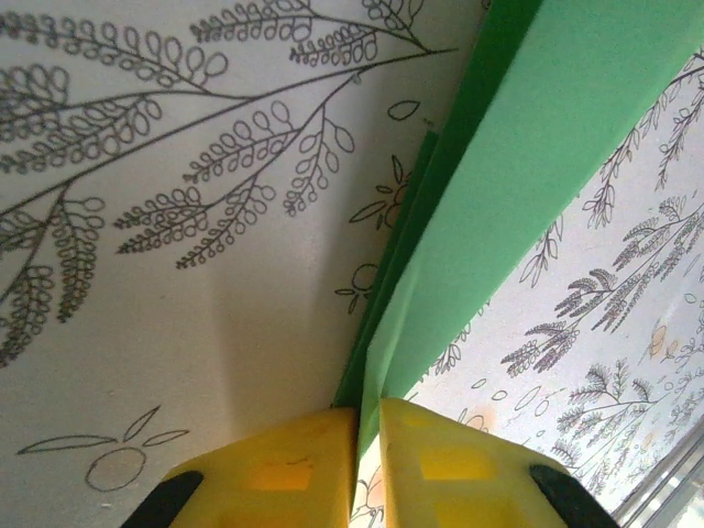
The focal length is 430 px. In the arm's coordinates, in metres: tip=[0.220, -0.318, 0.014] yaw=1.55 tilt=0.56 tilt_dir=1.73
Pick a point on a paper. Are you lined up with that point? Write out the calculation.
Paper: pixel (528, 165)
Spot straight below the gripper: (364, 421)
Gap right in the image: about 0.033 m
Gap up in the image: about 0.053 m
Image right, in the arm's axes = (cos(yaw), sin(yaw)) = (cos(1.55), sin(1.55)) = (0.021, 1.000)
Image up, in the arm's axes = (-sin(yaw), cos(yaw)) = (-1.000, 0.021)
Move = gap right * image right + gap up * image up = 0.033 * (0.021, 1.000) + 0.053 * (-1.000, 0.021) = (-0.052, 0.034) m
Target = tip + move = (0.220, -0.318) + (-0.052, 0.034) = (0.168, -0.284) m
Length of the move = sqrt((-0.052)^2 + 0.034^2) = 0.062 m
Lined up (within 0.02 m)? 0.062 >= 0.02, so no
